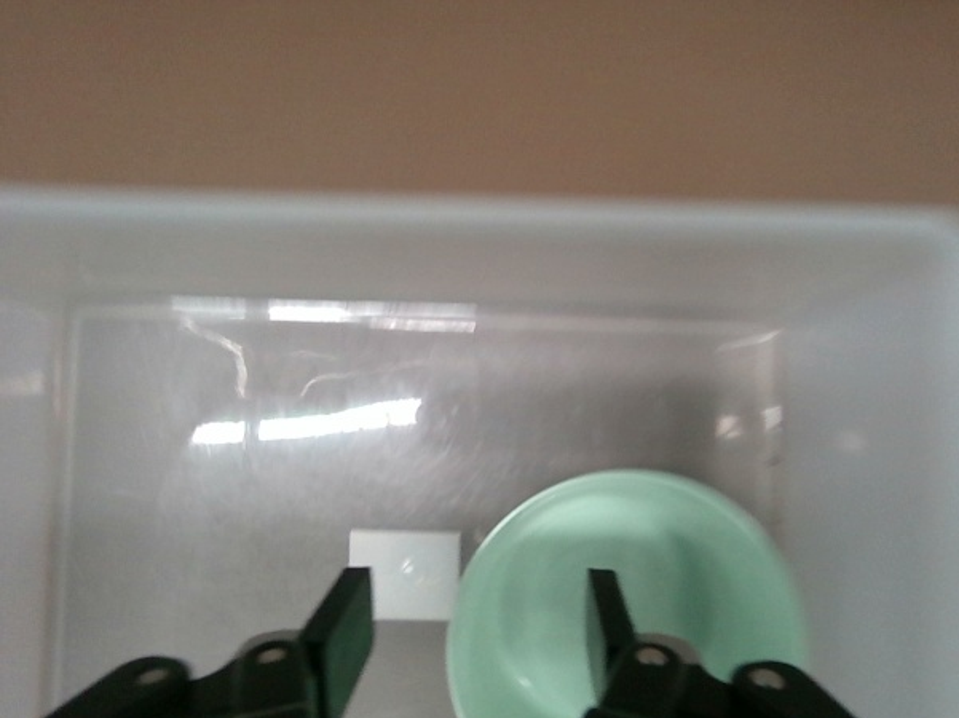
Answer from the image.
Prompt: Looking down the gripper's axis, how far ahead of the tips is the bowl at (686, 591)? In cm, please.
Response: approx. 8.5 centimeters

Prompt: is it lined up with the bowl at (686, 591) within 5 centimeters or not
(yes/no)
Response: no

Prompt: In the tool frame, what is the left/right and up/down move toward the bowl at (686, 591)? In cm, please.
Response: 8.0 centimeters to the right, 2.7 centimeters down

